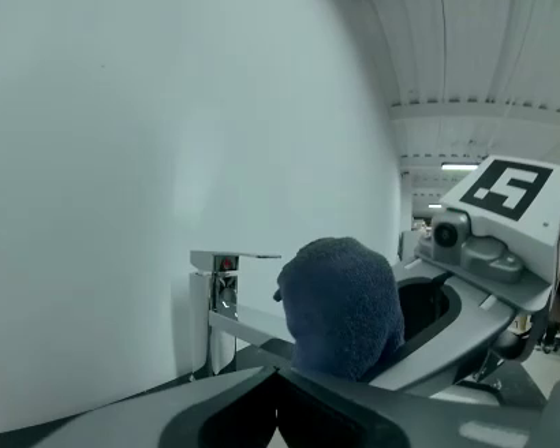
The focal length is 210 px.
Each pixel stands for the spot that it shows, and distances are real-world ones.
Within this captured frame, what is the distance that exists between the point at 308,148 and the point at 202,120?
0.333m

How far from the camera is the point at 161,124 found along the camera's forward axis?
229 millimetres

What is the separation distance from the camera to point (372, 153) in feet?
4.390

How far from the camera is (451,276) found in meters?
0.115

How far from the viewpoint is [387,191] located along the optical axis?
6.480ft

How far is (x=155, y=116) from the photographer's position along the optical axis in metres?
0.221

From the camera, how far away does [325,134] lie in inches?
26.24

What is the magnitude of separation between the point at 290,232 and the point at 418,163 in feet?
14.225

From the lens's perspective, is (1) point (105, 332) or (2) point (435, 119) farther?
(2) point (435, 119)

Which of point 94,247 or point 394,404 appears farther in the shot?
point 94,247

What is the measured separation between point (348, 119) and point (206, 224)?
2.919 ft

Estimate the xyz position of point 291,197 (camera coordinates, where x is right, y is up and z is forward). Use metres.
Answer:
(0.027, 0.062, 0.480)

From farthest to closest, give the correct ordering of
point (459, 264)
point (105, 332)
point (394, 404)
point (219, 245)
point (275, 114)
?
point (275, 114) → point (219, 245) → point (105, 332) → point (459, 264) → point (394, 404)

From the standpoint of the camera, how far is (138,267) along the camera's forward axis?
7.80 inches

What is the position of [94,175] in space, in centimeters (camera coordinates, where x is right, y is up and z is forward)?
(-18.1, 5.8, 16.5)

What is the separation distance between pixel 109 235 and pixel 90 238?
20 millimetres

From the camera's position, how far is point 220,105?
310mm

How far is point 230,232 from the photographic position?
1.052 ft

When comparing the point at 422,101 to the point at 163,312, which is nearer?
the point at 163,312

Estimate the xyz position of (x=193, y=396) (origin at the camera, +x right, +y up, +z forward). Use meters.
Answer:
(-0.034, -0.065, 0.058)

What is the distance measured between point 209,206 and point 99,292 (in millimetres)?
179

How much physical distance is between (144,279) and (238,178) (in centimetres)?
21.2

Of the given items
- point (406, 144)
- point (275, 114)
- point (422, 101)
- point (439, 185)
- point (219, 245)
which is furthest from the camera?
point (439, 185)
